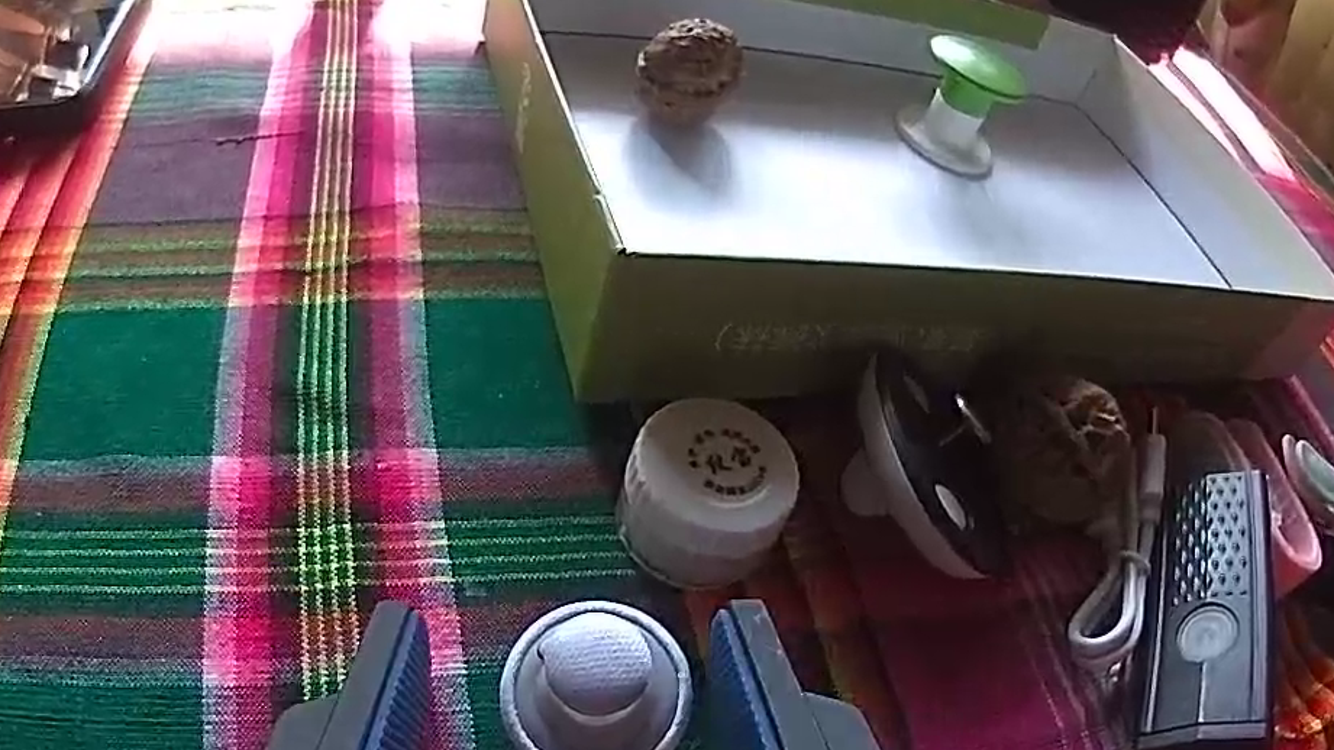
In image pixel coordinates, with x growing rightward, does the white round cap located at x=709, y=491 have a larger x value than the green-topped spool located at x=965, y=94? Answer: no
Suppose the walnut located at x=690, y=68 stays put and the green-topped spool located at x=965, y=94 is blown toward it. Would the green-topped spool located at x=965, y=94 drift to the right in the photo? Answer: no
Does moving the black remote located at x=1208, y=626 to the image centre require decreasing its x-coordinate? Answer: yes
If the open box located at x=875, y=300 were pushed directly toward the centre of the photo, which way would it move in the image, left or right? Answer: left
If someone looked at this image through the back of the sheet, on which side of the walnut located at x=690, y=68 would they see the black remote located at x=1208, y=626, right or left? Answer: left
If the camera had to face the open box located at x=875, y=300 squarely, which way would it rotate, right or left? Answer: right
